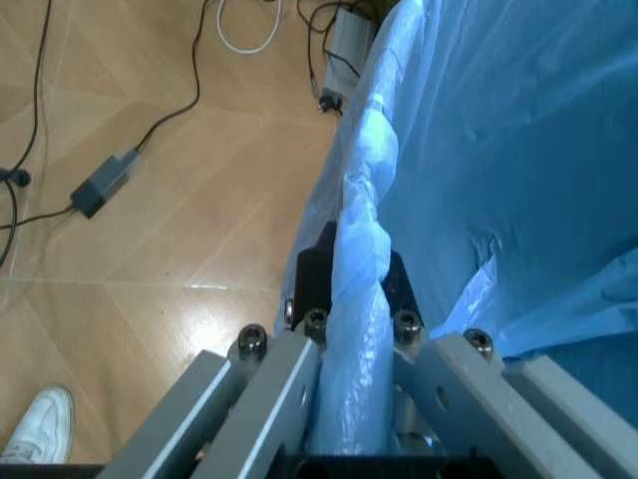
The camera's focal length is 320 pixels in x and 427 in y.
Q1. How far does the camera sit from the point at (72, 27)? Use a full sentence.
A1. The point at (72, 27) has a depth from the camera of 91.9cm.

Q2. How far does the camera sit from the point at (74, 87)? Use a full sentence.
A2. The point at (74, 87) has a depth from the camera of 87.8cm.

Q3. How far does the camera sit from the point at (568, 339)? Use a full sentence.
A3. The point at (568, 339) has a depth from the camera of 20.2cm.

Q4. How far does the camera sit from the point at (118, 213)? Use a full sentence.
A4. The point at (118, 213) has a depth from the camera of 82.2cm.

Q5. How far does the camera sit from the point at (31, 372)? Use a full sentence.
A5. The point at (31, 372) has a depth from the camera of 70.4cm.

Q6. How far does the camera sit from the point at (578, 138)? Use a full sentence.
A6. The point at (578, 138) has a depth from the camera of 17.1cm.

